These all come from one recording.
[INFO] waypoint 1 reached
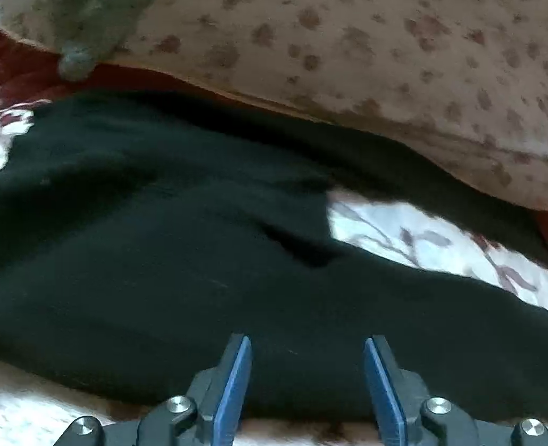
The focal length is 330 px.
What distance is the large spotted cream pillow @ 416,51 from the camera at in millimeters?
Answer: about 357 mm
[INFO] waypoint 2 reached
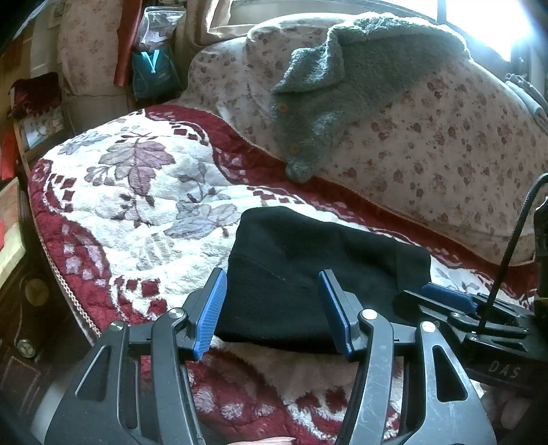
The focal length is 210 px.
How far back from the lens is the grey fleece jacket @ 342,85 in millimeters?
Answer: about 403 mm
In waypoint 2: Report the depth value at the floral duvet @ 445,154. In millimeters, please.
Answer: about 371 mm
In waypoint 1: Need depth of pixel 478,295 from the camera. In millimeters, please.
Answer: about 208 mm
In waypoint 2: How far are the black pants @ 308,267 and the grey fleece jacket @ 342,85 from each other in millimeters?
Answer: about 443 mm
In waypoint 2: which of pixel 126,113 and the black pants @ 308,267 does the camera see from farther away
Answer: pixel 126,113
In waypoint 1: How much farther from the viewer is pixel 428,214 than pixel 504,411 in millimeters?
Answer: about 151 mm
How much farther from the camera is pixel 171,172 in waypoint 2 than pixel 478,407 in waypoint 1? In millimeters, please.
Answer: 204 mm
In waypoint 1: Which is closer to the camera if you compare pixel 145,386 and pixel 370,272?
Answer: pixel 145,386
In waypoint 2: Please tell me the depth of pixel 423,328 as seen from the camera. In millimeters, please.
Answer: about 60 mm
